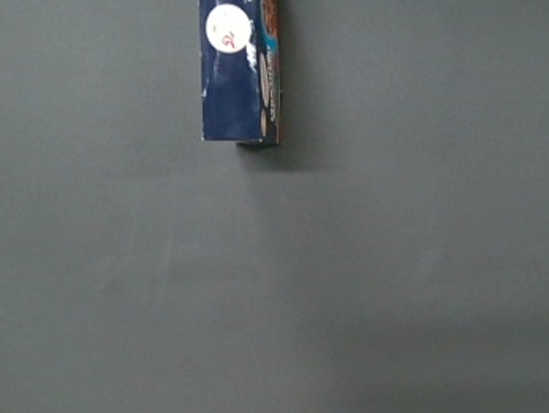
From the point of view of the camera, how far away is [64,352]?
2.007 feet

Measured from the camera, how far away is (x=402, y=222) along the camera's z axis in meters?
0.565

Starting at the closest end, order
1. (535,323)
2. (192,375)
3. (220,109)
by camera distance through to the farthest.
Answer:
1. (220,109)
2. (535,323)
3. (192,375)

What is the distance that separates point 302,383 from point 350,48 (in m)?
0.317

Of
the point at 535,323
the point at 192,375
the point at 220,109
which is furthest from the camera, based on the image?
the point at 192,375

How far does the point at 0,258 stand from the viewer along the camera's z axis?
0.610 meters

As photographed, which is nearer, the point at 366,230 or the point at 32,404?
the point at 366,230

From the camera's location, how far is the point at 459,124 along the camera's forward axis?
552mm

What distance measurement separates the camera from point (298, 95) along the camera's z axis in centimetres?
56.7

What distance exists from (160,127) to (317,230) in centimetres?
17.0

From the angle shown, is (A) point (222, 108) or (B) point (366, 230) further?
(B) point (366, 230)

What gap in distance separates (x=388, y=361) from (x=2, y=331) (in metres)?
0.375

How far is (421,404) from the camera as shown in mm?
577

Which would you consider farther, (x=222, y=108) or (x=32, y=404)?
(x=32, y=404)

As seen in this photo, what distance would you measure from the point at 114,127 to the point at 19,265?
16.1 centimetres

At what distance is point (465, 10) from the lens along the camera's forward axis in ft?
1.785

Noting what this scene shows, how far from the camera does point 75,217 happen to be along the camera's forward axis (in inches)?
23.58

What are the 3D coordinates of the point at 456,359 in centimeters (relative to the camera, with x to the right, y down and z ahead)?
(17.6, 14.9, 57.0)

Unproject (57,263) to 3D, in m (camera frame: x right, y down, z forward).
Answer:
(-0.203, 0.056, 0.604)

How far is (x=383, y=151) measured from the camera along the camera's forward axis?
562 millimetres

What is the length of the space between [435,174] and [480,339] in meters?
0.165

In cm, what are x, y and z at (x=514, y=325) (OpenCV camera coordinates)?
(23.1, 11.3, 56.1)

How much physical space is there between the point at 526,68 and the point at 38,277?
492mm
